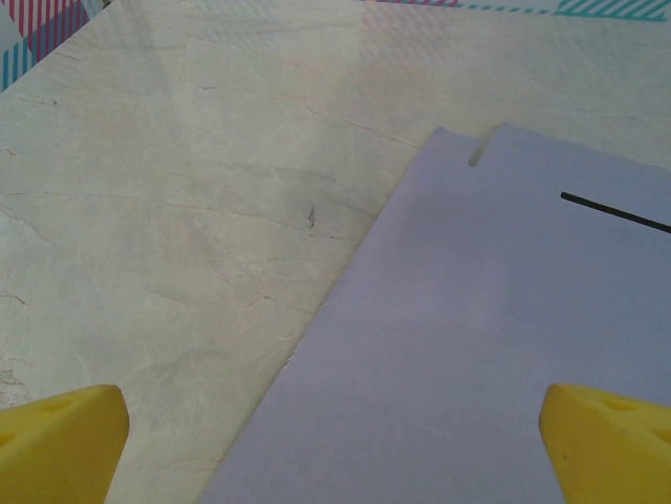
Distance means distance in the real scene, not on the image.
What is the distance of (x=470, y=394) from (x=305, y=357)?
61 mm

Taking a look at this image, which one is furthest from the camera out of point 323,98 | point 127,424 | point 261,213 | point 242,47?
point 242,47

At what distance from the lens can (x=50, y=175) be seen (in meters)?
0.218

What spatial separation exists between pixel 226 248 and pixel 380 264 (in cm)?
6.9

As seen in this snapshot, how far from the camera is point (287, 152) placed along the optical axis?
228 millimetres

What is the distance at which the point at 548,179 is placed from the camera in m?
0.215

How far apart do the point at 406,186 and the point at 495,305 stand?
0.076 m

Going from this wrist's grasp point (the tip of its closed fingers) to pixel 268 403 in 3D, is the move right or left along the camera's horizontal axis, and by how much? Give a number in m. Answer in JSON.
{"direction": "left", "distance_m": 0.022}

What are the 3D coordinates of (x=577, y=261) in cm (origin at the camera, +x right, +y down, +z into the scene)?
(11.0, 0.4, 18.1)

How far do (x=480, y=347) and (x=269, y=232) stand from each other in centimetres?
10.3

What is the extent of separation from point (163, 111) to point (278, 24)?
0.449ft

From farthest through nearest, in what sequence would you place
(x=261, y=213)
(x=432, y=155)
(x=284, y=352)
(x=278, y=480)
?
(x=432, y=155) > (x=261, y=213) > (x=284, y=352) > (x=278, y=480)

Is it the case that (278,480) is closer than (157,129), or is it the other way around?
(278,480)

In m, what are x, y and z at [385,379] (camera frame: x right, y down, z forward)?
(0.020, 0.046, 0.149)

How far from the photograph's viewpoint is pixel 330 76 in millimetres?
279

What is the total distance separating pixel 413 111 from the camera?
253mm

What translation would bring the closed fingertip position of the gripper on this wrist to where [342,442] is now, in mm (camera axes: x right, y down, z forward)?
(3, 27, 43)

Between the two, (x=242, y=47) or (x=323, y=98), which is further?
(x=242, y=47)

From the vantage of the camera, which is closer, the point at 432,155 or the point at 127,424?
the point at 127,424

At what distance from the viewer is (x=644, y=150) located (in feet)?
0.752

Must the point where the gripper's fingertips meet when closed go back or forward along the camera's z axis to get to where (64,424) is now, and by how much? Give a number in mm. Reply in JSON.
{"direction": "back", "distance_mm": 19}

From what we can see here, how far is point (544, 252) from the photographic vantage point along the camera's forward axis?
18.5cm

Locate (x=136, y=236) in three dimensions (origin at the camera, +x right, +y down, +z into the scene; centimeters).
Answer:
(-9.0, -0.8, 19.1)

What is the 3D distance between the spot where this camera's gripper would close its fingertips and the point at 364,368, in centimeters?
6.1

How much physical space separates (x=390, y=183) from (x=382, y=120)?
5.6cm

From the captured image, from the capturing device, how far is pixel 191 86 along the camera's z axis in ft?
0.890

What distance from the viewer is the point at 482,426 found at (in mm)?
139
